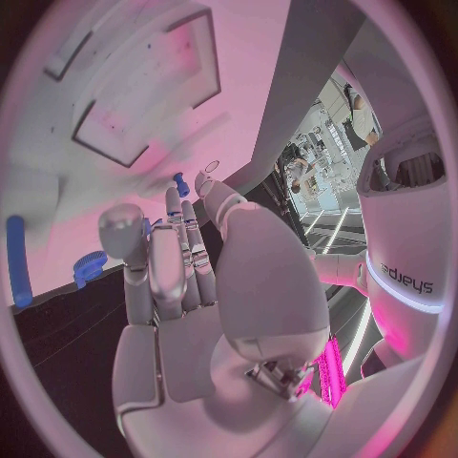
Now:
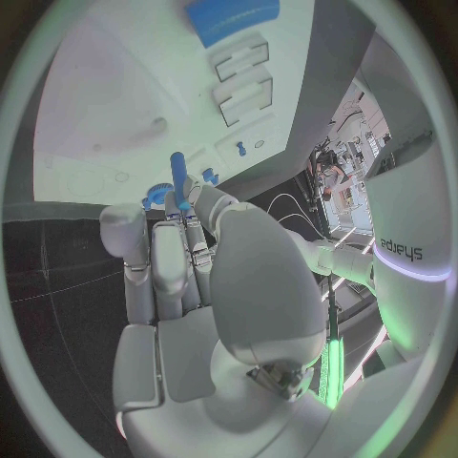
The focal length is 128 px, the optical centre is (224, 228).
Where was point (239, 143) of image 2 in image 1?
[178, 176]
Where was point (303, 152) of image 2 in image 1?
[272, 156]
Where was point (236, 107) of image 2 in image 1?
[131, 120]
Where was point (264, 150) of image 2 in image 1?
[223, 169]
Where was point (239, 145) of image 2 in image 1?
[178, 179]
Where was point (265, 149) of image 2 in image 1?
[224, 168]
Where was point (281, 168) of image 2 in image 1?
[246, 180]
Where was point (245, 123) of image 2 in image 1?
[180, 142]
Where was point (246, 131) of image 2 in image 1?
[186, 154]
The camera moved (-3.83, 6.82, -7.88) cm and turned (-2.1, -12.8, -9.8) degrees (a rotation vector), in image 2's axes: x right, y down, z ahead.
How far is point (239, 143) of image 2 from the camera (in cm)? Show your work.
Match in image 1: (178, 176)
Lens distortion: too large to triangulate
Estimated depth ≈ 21.3 cm
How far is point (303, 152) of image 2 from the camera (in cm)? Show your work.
Match in image 1: (272, 156)
Lens distortion: too large to triangulate
Estimated depth ≈ 37.0 cm
